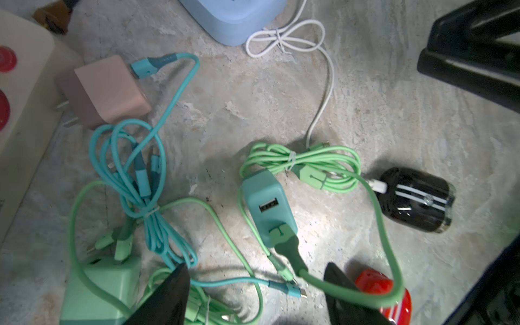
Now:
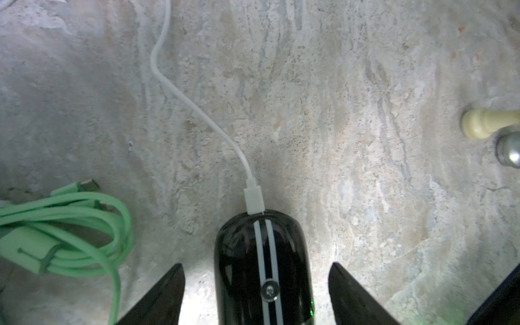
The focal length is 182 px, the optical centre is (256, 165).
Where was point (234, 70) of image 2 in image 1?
[376, 77]
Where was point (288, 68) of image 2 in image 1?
[404, 72]
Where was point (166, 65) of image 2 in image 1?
[342, 76]
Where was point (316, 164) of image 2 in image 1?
[424, 130]
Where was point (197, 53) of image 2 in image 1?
[357, 68]
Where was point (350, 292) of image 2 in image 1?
on the gripper
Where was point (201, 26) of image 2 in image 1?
[357, 52]
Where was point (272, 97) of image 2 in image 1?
[397, 90]
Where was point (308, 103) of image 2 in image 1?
[416, 92]
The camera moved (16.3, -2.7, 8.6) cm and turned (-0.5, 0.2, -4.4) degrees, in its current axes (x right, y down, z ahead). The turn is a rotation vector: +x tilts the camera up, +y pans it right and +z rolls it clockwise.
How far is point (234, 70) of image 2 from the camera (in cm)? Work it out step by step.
Same point in image 1: (376, 77)
Lens distortion: small, but non-square pixels can throw off triangulation
Depth ≈ 12.8 cm
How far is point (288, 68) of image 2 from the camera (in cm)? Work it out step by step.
Same point in image 1: (404, 72)
Lens distortion: small, but non-square pixels can throw off triangulation
Depth ≈ 13.6 cm
